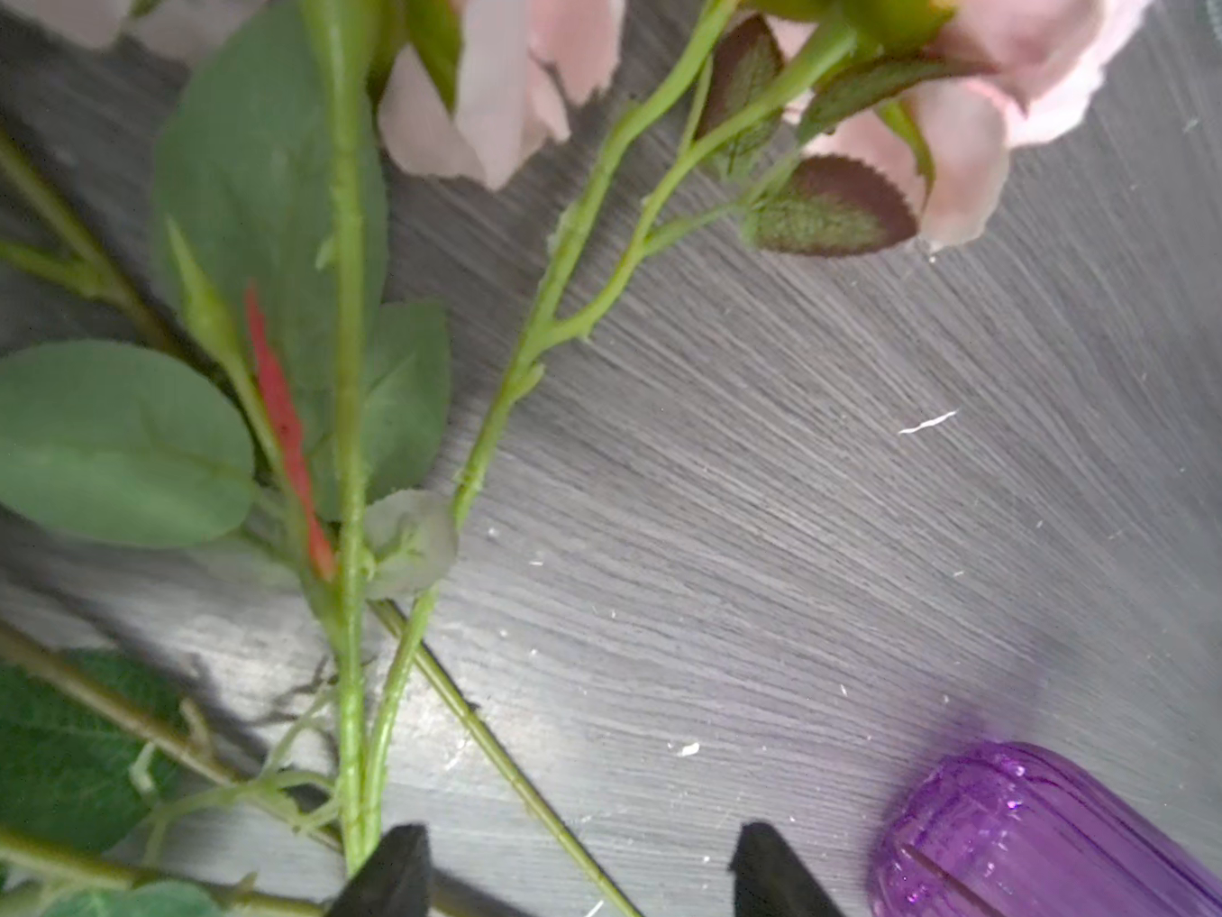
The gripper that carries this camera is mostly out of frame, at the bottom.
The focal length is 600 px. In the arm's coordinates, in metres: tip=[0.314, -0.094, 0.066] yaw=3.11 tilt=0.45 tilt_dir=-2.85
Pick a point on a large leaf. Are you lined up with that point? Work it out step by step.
Large leaf: pixel (88, 430)
Where the gripper would land: (470, 675)
Error right in the image ~ -0.057 m
Error up in the image ~ 0.061 m
Image right, in the arm's axes = (cos(yaw), sin(yaw)) = (cos(3.11), sin(3.11)) = (-1.000, 0.032)
Image up, in the arm's axes = (-sin(yaw), cos(yaw)) = (-0.032, -1.000)
Move = error right * image right + error up * image up = -0.057 * (-1.000, 0.032) + 0.061 * (-0.032, -1.000) = (0.055, -0.063) m
Goal = tip + move = (0.314, -0.094) + (0.055, -0.063) = (0.369, -0.157) m
Length of the move = sqrt(0.055**2 + (-0.063)**2) = 0.084 m
Lined up (within 0.02 m)? 0.084 >= 0.02, so no
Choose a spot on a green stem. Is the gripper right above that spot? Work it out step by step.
Green stem: pixel (52, 268)
Where the gripper would land: (470, 675)
Error right in the image ~ -0.060 m
Error up in the image ~ 0.082 m
Image right, in the arm's axes = (cos(yaw), sin(yaw)) = (cos(3.11), sin(3.11)) = (-1.000, 0.032)
Image up, in the arm's axes = (-sin(yaw), cos(yaw)) = (-0.032, -1.000)
Move = error right * image right + error up * image up = -0.060 * (-1.000, 0.032) + 0.082 * (-0.032, -1.000) = (0.057, -0.084) m
Goal = tip + move = (0.314, -0.094) + (0.057, -0.084) = (0.371, -0.178) m
Length of the move = sqrt(0.057**2 + (-0.084)**2) = 0.102 m
Lined up (within 0.02 m)? 0.102 >= 0.02, so no
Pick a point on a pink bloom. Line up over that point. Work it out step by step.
Pink bloom: pixel (1044, 42)
Where the gripper would land: (470, 675)
Error right in the image ~ 0.075 m
Error up in the image ~ 0.110 m
Image right, in the arm's axes = (cos(yaw), sin(yaw)) = (cos(3.11), sin(3.11)) = (-1.000, 0.032)
Image up, in the arm's axes = (-sin(yaw), cos(yaw)) = (-0.032, -1.000)
Move = error right * image right + error up * image up = 0.075 * (-1.000, 0.032) + 0.110 * (-0.032, -1.000) = (-0.079, -0.108) m
Goal = tip + move = (0.314, -0.094) + (-0.079, -0.108) = (0.235, -0.202) m
Length of the move = sqrt((-0.079)**2 + (-0.108)**2) = 0.134 m
Lined up before moving (within 0.02 m)? 0.134 >= 0.02, so no
